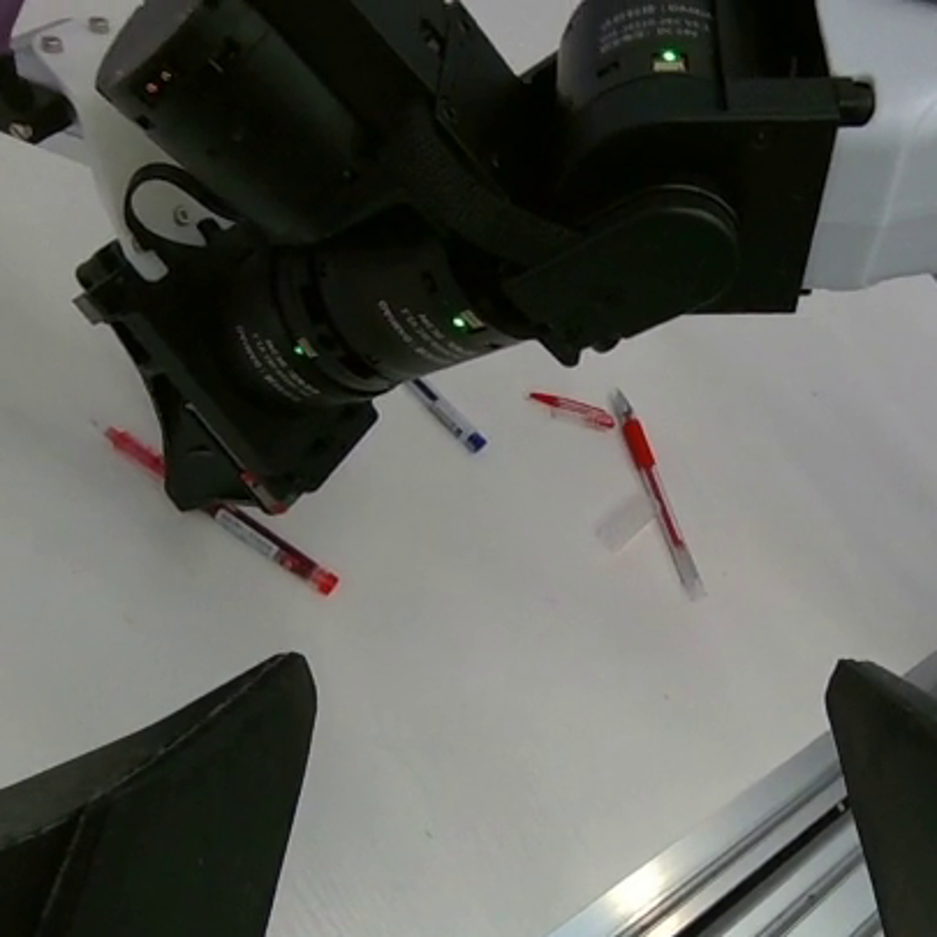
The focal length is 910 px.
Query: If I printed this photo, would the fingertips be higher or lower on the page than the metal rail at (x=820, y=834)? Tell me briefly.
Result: In the photo, the fingertips appear higher than the metal rail at (x=820, y=834).
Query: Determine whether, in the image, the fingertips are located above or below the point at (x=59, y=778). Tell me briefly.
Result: In the image, the fingertips are above the point at (x=59, y=778).
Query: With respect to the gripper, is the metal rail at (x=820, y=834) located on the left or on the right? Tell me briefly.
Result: Right for the metal rail at (x=820, y=834).
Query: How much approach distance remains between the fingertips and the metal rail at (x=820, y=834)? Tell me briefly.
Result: Approx. 11.2 cm.
